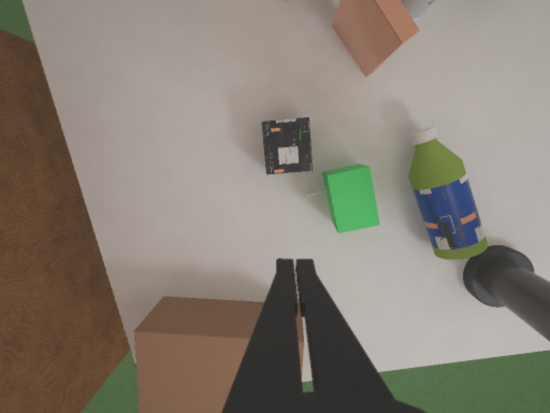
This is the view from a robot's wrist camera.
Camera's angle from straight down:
11°
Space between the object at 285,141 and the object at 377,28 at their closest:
95 millimetres
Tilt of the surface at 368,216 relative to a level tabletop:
0°
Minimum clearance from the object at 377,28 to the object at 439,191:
94 millimetres
